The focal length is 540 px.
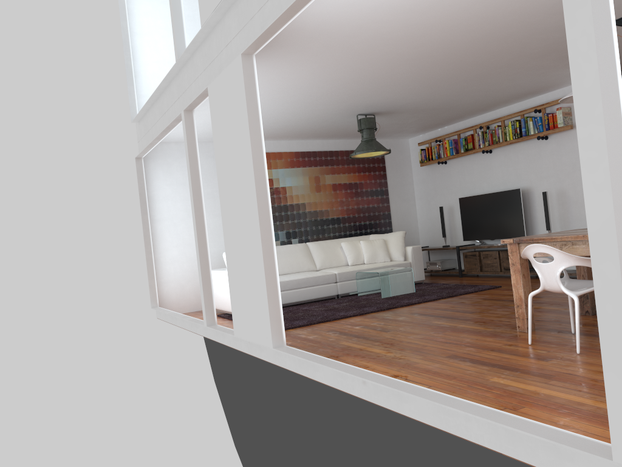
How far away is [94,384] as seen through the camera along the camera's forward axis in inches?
306

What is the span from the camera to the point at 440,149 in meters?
9.04

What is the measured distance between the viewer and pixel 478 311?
534 centimetres

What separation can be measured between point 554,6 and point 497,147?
3.89 meters

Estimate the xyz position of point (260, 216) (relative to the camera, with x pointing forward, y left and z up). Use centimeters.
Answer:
(381, 36, 12)

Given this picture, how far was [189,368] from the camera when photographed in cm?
868

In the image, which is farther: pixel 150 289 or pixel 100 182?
pixel 100 182

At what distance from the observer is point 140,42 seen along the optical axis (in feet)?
25.5

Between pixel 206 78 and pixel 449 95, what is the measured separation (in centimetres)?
338

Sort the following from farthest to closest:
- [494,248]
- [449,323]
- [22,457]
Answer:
1. [494,248]
2. [22,457]
3. [449,323]

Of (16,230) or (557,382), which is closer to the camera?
(557,382)

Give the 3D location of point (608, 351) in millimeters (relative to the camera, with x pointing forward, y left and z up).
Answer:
(1582, -873, -347)

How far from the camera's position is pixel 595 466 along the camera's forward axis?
1762 mm

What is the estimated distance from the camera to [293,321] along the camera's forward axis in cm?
582

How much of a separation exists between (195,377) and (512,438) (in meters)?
7.24

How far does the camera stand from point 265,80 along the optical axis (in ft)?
17.5

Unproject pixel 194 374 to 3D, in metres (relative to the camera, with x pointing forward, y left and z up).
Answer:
(8.66, 1.87, -2.27)

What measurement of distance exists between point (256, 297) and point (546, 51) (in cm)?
388

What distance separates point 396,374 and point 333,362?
47 cm

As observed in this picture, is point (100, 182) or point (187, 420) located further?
point (100, 182)

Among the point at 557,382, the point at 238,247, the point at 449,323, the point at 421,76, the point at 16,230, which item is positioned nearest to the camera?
the point at 557,382

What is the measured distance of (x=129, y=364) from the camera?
8.23 meters

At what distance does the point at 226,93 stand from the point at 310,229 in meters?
4.92
